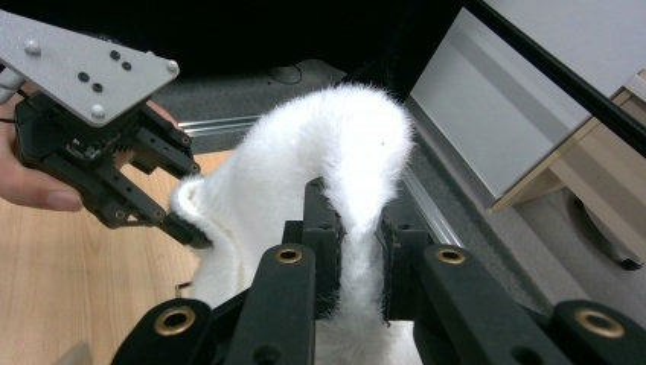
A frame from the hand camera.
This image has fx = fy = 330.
Question: How much distance separates the camera from the surface at (316,72)? Give it in centimetres. Return JSON.
Answer: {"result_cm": 185}

Question: whether the surface at (128,171) is farther from the viewer than the surface at (520,244)
Return JSON.
Answer: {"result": false}

Question: Which is at a greater distance from the camera, the surface at (317,73) or the surface at (198,58)? Return JSON.
Answer: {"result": "surface at (317,73)"}

